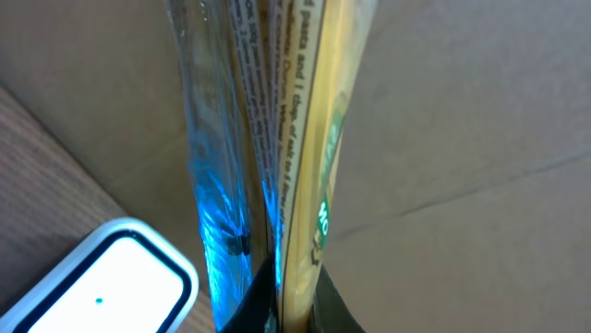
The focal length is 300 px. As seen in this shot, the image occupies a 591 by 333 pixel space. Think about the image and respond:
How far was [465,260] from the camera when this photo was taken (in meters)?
0.24

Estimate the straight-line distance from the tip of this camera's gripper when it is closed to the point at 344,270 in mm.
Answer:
195

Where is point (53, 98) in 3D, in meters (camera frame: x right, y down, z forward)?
(-0.207, -0.057, 0.256)

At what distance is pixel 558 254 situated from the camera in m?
0.21

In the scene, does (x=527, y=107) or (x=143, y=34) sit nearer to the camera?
(x=527, y=107)

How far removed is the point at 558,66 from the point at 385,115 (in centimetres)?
9.2

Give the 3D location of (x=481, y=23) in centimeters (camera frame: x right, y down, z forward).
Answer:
(10.0, -7.5, 15.8)

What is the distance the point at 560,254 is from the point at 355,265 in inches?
5.88

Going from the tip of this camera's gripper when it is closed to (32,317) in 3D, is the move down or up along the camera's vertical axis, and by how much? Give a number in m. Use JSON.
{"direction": "down", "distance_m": 0.047}

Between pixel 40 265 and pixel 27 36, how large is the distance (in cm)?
17.6

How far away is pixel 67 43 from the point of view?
0.23 meters

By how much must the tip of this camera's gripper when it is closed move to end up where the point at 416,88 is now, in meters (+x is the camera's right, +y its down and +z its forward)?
(0.075, -0.082, 0.087)

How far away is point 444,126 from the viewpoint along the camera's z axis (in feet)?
0.62

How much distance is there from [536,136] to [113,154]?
0.32 metres

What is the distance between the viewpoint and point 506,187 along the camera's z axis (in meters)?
0.20

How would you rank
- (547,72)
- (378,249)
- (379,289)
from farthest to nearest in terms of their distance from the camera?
(379,289)
(378,249)
(547,72)

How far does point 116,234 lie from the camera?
0.633 feet

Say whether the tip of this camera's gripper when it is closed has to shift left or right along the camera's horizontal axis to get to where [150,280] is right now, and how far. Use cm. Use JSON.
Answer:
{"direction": "left", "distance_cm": 9.6}

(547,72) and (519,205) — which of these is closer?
(547,72)

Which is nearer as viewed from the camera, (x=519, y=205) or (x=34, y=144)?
(x=519, y=205)

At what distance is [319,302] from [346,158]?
15.9cm

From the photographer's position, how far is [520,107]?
0.569 feet

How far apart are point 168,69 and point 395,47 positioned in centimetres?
15.6

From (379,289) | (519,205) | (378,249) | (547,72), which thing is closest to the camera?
(547,72)

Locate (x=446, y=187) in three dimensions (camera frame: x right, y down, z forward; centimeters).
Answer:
(10.8, 1.6, 20.9)

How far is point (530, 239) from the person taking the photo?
21.3cm

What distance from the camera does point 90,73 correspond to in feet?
0.77
